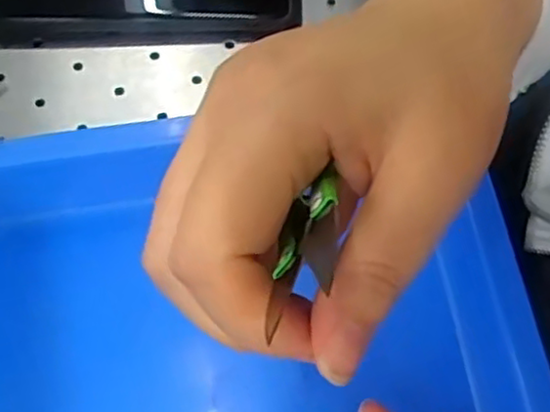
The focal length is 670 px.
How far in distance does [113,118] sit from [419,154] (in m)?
0.230

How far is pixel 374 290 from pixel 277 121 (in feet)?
0.141

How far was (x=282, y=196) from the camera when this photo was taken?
14.2 cm

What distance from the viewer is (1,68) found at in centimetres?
36.8

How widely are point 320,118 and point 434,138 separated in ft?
0.089

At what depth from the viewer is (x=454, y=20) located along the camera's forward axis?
17.8cm

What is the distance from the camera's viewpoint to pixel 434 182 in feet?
0.497

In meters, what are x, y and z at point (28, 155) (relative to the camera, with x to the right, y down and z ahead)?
(-0.103, -0.020, 0.300)

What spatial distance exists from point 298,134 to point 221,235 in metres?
0.027

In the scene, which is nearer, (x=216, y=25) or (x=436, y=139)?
(x=436, y=139)

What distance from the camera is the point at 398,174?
0.151 m

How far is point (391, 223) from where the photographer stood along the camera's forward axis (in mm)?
150

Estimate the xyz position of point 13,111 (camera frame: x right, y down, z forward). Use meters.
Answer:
(-0.127, -0.045, 0.350)

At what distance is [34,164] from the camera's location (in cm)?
29.9

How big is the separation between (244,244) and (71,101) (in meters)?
0.241

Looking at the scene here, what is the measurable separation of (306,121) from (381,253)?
0.034 meters

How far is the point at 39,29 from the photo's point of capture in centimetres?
37.1

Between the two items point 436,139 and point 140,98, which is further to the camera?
point 140,98

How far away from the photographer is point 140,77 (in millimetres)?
358

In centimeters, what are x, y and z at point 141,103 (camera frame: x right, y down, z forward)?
(-6.5, -5.0, 35.1)

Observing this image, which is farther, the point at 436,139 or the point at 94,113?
the point at 94,113
